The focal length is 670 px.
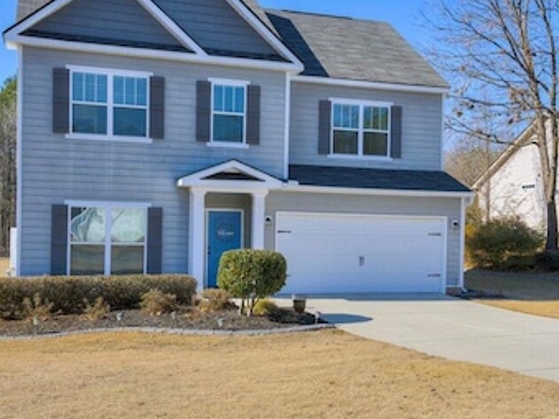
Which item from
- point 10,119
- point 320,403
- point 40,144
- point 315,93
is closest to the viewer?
point 320,403

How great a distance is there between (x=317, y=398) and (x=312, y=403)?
0.20m

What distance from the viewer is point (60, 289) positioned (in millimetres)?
13030

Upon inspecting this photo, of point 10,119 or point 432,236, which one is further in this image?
point 10,119

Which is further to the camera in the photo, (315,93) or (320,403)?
(315,93)

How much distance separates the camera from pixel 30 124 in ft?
50.1

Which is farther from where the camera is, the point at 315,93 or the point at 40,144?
the point at 315,93

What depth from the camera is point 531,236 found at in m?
24.8

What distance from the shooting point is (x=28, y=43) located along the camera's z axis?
49.7 feet

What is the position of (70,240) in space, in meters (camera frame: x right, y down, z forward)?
(-4.79, 0.71, 15.44)

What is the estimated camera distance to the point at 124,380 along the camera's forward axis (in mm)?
8100

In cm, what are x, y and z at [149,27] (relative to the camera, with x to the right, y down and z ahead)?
(-313, -439, 1631)

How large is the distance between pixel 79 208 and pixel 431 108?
10118 millimetres

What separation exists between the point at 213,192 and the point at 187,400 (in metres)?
10.00

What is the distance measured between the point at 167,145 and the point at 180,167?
601mm

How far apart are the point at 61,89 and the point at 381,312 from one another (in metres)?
8.79

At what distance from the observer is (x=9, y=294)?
12725 mm

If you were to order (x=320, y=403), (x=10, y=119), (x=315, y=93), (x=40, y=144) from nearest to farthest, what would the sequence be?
(x=320, y=403), (x=40, y=144), (x=315, y=93), (x=10, y=119)

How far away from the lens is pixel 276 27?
19689 millimetres

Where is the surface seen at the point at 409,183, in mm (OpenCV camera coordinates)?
(3551, -692, 18024)

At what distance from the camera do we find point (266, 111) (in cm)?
1712

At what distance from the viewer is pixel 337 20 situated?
70.4ft

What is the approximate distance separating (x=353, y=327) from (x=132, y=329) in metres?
3.95
